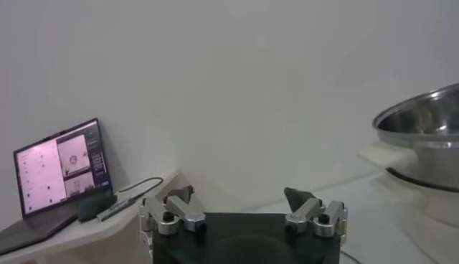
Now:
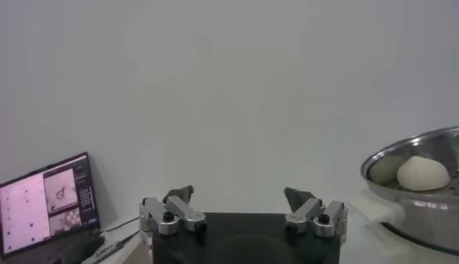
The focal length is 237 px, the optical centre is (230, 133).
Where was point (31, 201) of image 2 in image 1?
[46, 166]
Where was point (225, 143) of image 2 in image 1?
[233, 107]
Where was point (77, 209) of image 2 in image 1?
[90, 172]
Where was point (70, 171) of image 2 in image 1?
[81, 136]
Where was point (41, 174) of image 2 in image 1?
[54, 140]
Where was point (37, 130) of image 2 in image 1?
[48, 97]
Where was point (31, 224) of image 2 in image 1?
[49, 187]
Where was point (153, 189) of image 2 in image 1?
[163, 153]
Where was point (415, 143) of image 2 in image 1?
[435, 97]
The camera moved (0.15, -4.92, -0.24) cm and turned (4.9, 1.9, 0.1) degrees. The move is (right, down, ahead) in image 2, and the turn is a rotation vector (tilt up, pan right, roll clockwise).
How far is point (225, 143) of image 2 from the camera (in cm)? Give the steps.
Match in image 1: (233, 107)
Lens distortion: small
Without the rotation = (233, 107) rotated by (-4.9, -1.9, -0.1) degrees = (225, 127)
Disparity in y = 127 − 143 = -16 px
Pixels from centre = 127 − 133 = -6 px
Depth = (focal length × move down − pixels from centre × move ahead) / disparity = (237 × (-4.92) − (-6) × (-0.24)) / (-16) = (-1166.04 − 1.44) / (-16) = -1167.48 / (-16) = 73.0 cm
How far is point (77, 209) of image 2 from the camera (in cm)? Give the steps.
Match in image 1: (90, 172)
Lens distortion: small
Without the rotation = (90, 172) rotated by (-4.9, -1.9, -0.1) degrees = (77, 194)
Disparity in y = 194 − 209 = -15 px
Pixels from centre = 194 − 133 = 61 px
Depth = (focal length × move down − pixels from centre × move ahead) / disparity = (237 × (-4.92) − 61 × (-0.24)) / (-15) = (-1166.04 − (-14.64)) / (-15) = -1151.4 / (-15) = 76.8 cm
